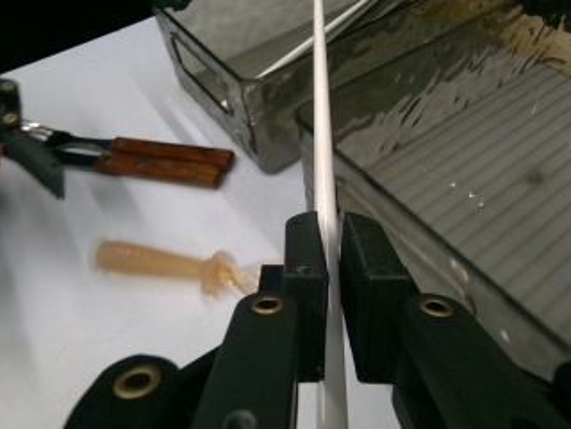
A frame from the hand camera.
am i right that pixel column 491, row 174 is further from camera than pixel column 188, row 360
Yes.
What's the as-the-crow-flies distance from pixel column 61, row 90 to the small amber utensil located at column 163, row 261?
Approx. 9.6 inches.
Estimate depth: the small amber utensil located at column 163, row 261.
Approx. 8.7 inches.
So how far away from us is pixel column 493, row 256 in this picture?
Approx. 8.4 inches.
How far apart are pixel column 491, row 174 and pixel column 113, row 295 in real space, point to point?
Approx. 9.7 inches.
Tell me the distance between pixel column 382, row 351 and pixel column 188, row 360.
Approx. 5.9 inches.
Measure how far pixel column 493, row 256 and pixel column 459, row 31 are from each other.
Approx. 5.2 inches.
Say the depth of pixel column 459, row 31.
Approx. 8.9 inches.
